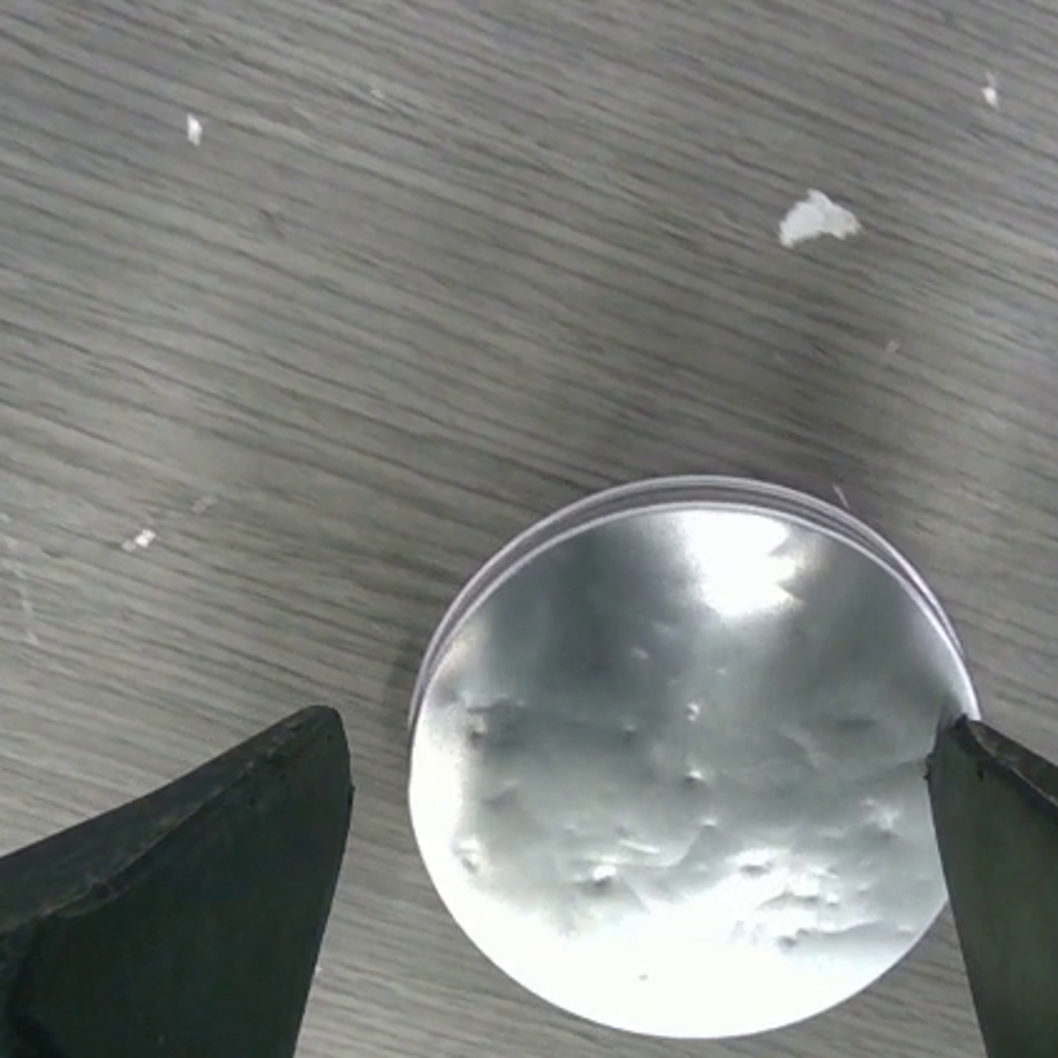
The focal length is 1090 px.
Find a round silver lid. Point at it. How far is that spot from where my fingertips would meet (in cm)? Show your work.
Where the fingertips would meet: pixel (637, 745), depth ≈ 14.9 cm
Round silver lid: pixel (691, 686), depth ≈ 14.5 cm
Ahead = object depth - fingertip depth = 14.5 - 14.9 = -0.4 cm
Right of the fingertips ≈ 0.7 cm
Down from the fingertips ≈ -0.8 cm
Distance = √(ahead² + right² + down²) = √((-0.4)² + 0.7² + (-0.8)²) = 1.1 cm
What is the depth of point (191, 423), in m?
0.15
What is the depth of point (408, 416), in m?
0.15
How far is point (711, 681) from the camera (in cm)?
14.5
